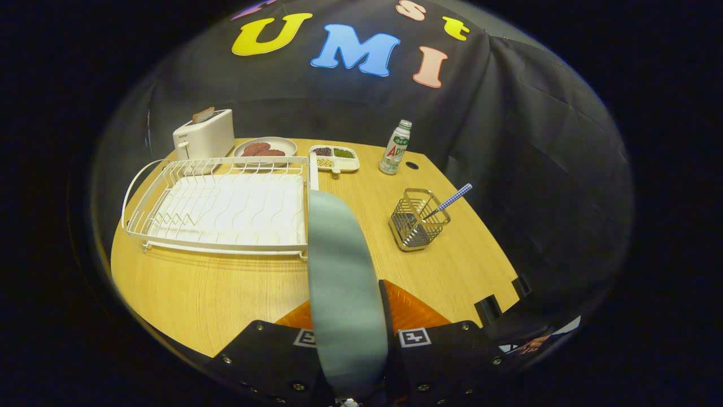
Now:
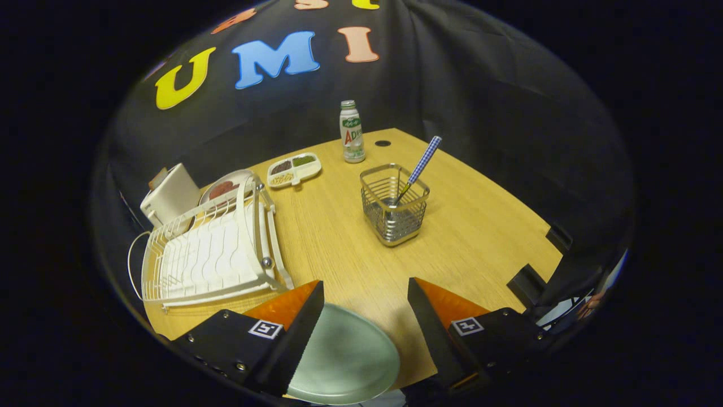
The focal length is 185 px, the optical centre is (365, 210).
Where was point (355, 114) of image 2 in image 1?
[407, 135]
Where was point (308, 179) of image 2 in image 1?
[345, 172]
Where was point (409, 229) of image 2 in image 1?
[420, 243]
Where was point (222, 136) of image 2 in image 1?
[276, 101]
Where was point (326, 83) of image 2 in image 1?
[385, 92]
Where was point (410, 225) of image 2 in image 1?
[422, 240]
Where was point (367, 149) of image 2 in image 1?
[400, 166]
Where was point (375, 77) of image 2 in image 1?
[428, 103]
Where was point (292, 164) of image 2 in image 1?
[333, 153]
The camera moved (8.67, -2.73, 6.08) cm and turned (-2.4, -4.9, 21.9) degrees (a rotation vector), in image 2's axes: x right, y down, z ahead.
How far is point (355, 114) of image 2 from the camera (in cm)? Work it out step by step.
Same point in image 1: (407, 135)
Lens distortion: too large to triangulate
Depth ≈ 39.7 cm
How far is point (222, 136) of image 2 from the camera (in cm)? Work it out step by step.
Same point in image 1: (276, 101)
Lens distortion: too large to triangulate
Depth ≈ 49.8 cm
